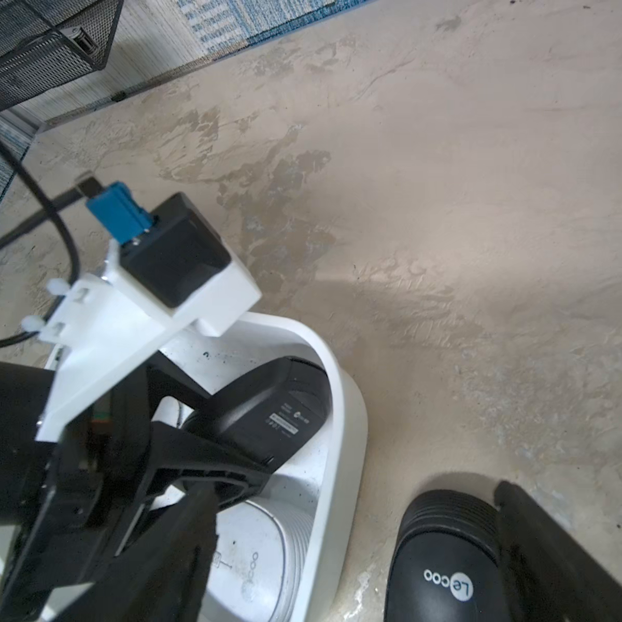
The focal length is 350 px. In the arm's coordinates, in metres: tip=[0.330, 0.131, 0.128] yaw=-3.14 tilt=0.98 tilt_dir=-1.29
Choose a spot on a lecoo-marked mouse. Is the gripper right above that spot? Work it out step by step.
Lecoo-marked mouse: pixel (446, 555)
Where the gripper would land: (428, 502)
Offset right in the image ~ 0.008 m
Offset up in the image ~ -0.019 m
Image right, in the arm's axes = (cos(yaw), sin(yaw)) = (cos(-3.14), sin(-3.14)) = (-1.000, -0.002)
Image up, in the arm's axes = (-sin(yaw), cos(yaw)) = (0.002, -1.000)
Move = offset right * image right + offset up * image up = 0.008 * (-1.000, -0.002) + (-0.019) * (0.002, -1.000) = (-0.008, 0.019) m
Target = tip + move = (0.330, 0.131) + (-0.008, 0.019) = (0.322, 0.150) m
Length of the move = sqrt((-0.008)**2 + 0.019**2) = 0.021 m
Lined up (within 0.02 m)? 0.021 >= 0.02, so no
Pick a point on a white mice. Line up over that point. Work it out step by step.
White mice: pixel (263, 538)
Where the gripper would land: (428, 502)
Offset right in the image ~ -0.088 m
Offset up in the image ~ -0.018 m
Image right, in the arm's axes = (cos(yaw), sin(yaw)) = (cos(-3.14), sin(-3.14)) = (-1.000, -0.002)
Image up, in the arm's axes = (-sin(yaw), cos(yaw)) = (0.002, -1.000)
Move = offset right * image right + offset up * image up = -0.088 * (-1.000, -0.002) + (-0.018) * (0.002, -1.000) = (0.088, 0.018) m
Target = tip + move = (0.330, 0.131) + (0.088, 0.018) = (0.418, 0.149) m
Length of the move = sqrt(0.088**2 + 0.018**2) = 0.090 m
Lined up before the move (within 0.02 m)? 0.090 >= 0.02, so no
